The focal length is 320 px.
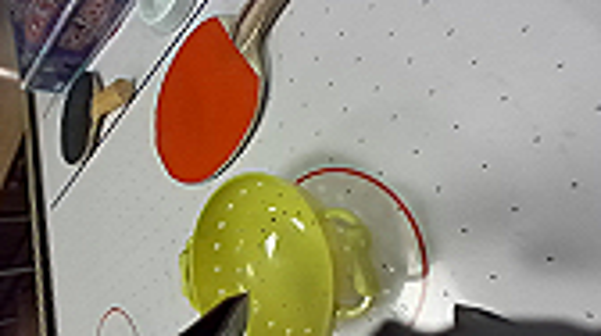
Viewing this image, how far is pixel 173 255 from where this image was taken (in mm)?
345

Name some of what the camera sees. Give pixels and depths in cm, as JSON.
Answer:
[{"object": "table tennis paddle", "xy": [209, 101], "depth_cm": 31.2}]

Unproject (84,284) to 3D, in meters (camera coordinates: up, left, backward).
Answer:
(-0.176, 0.325, -0.487)

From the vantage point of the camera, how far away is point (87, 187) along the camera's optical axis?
1.661 ft

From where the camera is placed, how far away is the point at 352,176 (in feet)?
0.720

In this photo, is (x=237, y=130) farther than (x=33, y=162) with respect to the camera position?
No

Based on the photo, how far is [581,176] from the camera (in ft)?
0.473

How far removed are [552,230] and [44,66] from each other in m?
0.667

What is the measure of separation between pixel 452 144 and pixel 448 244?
0.055 meters

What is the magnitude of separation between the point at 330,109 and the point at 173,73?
0.212 metres

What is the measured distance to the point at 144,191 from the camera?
393 mm

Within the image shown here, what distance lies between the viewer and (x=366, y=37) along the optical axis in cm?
21.9

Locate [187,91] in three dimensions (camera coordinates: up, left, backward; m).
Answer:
(0.080, 0.117, -0.337)

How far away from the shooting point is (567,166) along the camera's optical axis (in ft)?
0.485

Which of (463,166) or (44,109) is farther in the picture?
(44,109)

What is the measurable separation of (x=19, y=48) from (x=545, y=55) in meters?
0.727

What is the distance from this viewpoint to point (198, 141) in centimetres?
31.8

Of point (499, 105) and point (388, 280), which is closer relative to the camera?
point (499, 105)
